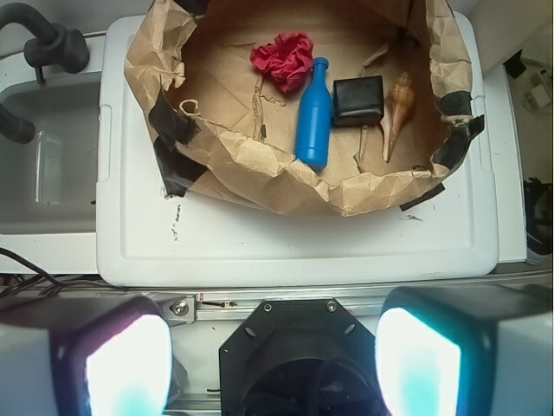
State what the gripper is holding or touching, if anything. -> Nothing
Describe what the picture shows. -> A robot gripper is above a white surface beside a grey sink, facing a brown paper bag that holds a blue bottle, a crumpled red item, a black box-like object and a shell.
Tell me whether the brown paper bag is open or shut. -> The brown paper bag is open.
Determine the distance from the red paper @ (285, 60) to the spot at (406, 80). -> 12.2 cm
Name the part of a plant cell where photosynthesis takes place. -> The chloroplast
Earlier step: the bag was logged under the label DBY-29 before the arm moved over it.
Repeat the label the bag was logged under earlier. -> The bag was logged under the label DBY-29.
